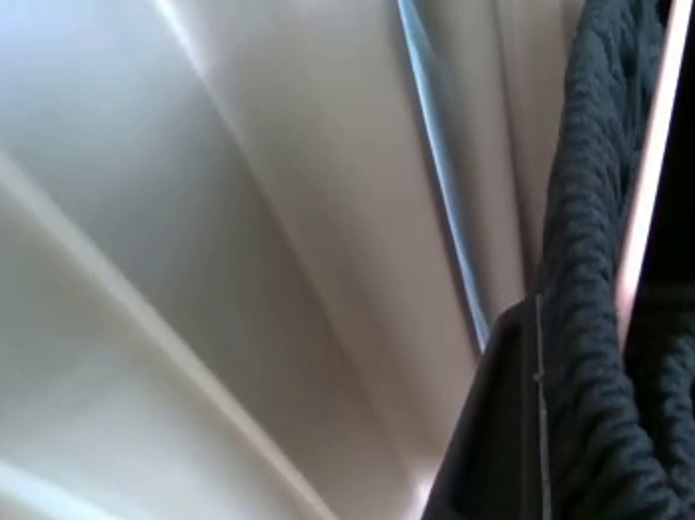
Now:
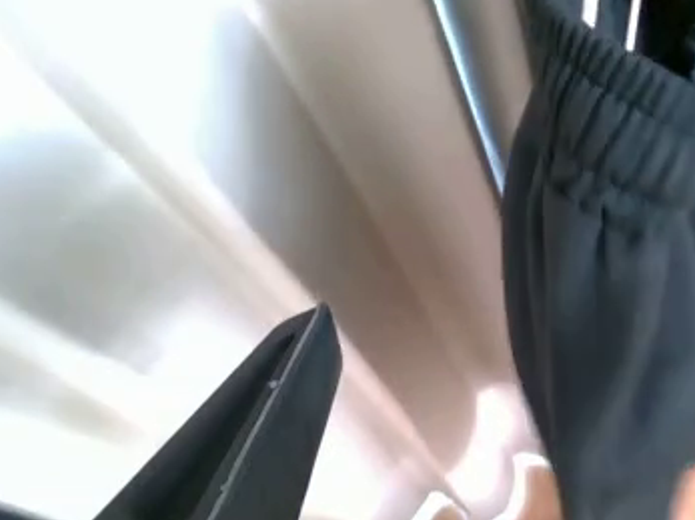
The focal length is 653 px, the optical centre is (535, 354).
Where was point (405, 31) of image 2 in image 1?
[388, 141]
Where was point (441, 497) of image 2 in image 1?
out of view
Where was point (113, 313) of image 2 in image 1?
[6, 401]
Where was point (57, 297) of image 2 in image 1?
out of view
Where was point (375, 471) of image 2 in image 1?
out of view
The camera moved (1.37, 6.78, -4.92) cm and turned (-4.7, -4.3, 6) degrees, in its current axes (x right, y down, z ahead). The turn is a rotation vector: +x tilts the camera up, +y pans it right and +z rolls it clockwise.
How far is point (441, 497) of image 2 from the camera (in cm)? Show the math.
Match in image 1: out of view, so can't triangulate
Estimated depth ≈ 124.2 cm
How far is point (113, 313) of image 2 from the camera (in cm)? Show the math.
Match in image 1: (6, 401)
Lens distortion: too large to triangulate
Estimated depth ≈ 54.8 cm
